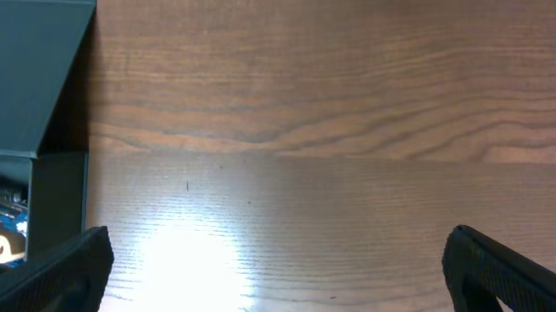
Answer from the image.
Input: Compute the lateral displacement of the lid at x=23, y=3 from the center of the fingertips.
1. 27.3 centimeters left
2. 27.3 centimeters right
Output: 1. 27.3 centimeters left
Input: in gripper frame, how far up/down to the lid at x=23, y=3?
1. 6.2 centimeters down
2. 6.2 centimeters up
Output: 2. 6.2 centimeters up
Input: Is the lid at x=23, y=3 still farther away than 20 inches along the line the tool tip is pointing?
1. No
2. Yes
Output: 1. No
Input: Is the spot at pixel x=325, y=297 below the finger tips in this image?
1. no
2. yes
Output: 2. yes
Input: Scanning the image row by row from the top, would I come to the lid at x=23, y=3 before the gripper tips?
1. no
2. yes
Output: 2. yes
